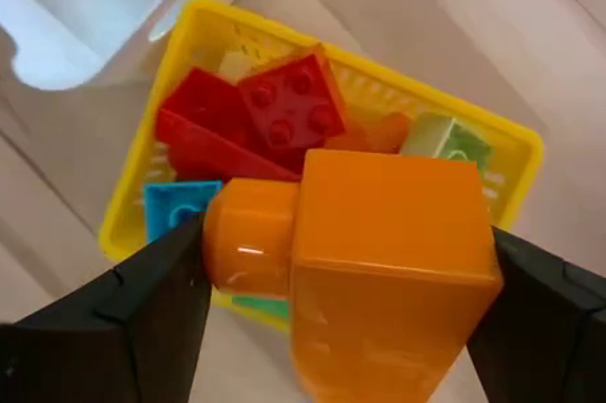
The direction from the blue block at (x=176, y=201) to the yellow basket at (x=220, y=29) in the image: down or up? Answer: up
Is the gripper located left or right of the yellow basket at (x=220, y=29) in the camera view? Answer: right
On which side of the blue block at (x=176, y=201) does the gripper appear in the picture, right or left? Answer: right
